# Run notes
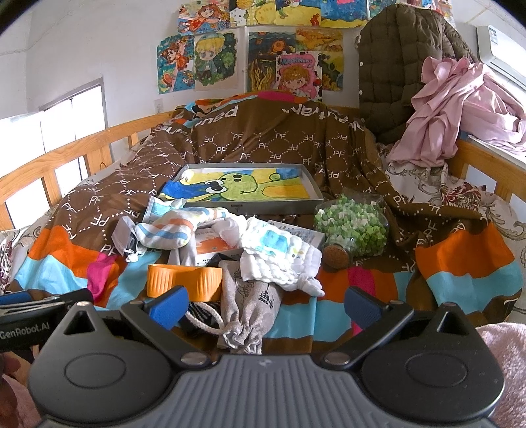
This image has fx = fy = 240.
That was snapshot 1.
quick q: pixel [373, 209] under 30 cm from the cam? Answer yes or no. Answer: no
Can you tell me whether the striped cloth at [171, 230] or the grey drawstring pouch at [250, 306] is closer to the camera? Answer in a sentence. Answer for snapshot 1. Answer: In the comparison between the striped cloth at [171, 230] and the grey drawstring pouch at [250, 306], the closer to the camera is the grey drawstring pouch.
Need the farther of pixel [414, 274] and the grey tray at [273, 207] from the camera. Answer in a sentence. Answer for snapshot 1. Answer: Comparing the grey tray at [273, 207] and pixel [414, 274], the more distant object is the grey tray at [273, 207].
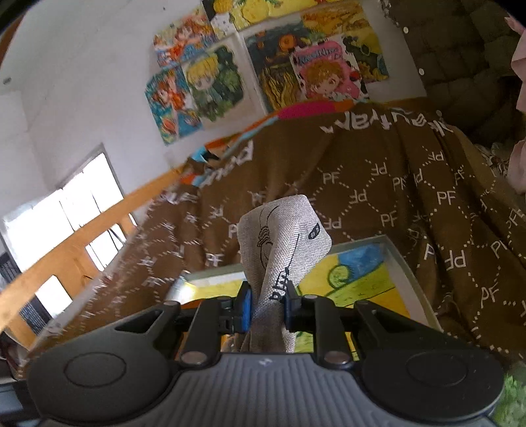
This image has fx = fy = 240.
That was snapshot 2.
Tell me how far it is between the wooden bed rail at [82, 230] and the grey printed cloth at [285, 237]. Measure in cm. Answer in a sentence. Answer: The Euclidean distance from the wooden bed rail at [82, 230] to the grey printed cloth at [285, 237] measures 61.7 cm.
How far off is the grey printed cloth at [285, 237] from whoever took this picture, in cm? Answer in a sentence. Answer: From where the picture was taken, the grey printed cloth at [285, 237] is about 13.4 cm away.
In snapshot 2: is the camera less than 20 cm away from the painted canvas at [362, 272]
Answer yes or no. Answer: no
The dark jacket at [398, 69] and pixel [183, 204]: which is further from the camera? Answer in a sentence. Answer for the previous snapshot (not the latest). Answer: Between the dark jacket at [398, 69] and pixel [183, 204], the object deeper in the scene is the dark jacket at [398, 69].
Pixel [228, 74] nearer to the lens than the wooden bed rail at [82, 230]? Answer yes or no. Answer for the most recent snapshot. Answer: no
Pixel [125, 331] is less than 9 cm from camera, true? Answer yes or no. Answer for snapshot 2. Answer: yes
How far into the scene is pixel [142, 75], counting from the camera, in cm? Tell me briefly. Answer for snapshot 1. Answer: The depth of pixel [142, 75] is 119.6 cm.
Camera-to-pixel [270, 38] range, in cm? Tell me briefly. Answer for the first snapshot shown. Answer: The camera is separated from pixel [270, 38] by 104.2 cm.
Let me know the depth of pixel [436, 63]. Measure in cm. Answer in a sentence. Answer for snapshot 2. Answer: From where the picture was taken, pixel [436, 63] is about 42.6 cm away.
